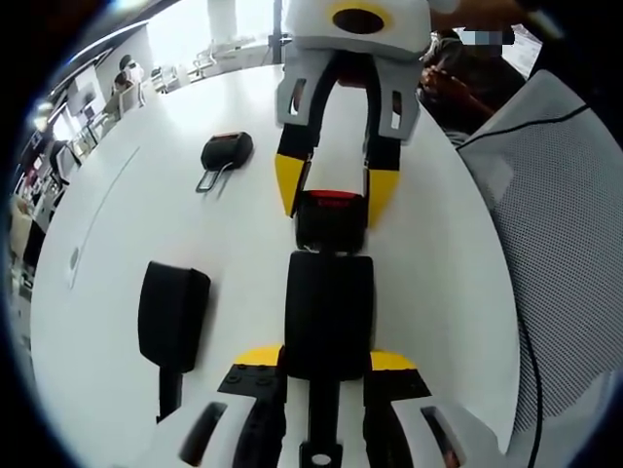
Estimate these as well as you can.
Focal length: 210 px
From the viewpoint of this photo, pixel (198,165) is 19.4 centimetres away.
From the viewpoint of this photo, pixel (186,151) is 20.9 centimetres away.
From the viewpoint of this photo, pixel (380,324) is 12.8 centimetres away.
From the viewpoint of this photo, pixel (386,327) is 12.7 centimetres away.
From the viewpoint of this photo, pixel (413,258) is 14.9 centimetres away.
From the viewpoint of this photo, pixel (347,78) is 11.6 centimetres away.
Along the camera's viewing axis, pixel (313,213) is 14.0 centimetres out.
